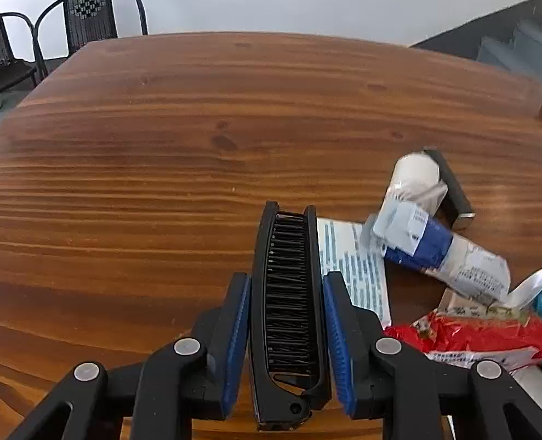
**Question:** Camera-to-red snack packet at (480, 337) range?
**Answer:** 14.2cm

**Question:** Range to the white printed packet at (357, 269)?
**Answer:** 18.9cm

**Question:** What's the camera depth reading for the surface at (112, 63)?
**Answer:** 43.0cm

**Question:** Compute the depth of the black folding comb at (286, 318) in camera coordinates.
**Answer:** 11.6cm

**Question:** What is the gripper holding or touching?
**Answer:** The gripper's fingers are on either side of a long black comb-like object with a row of slats.

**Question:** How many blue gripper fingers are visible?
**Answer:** Two blue fingers

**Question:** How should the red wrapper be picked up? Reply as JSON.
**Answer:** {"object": "red wrapper", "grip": "gentle pinch", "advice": "Avoid squeezing hard, as it could crumple or tear."}

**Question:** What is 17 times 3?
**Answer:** 17 times 3 is 51.

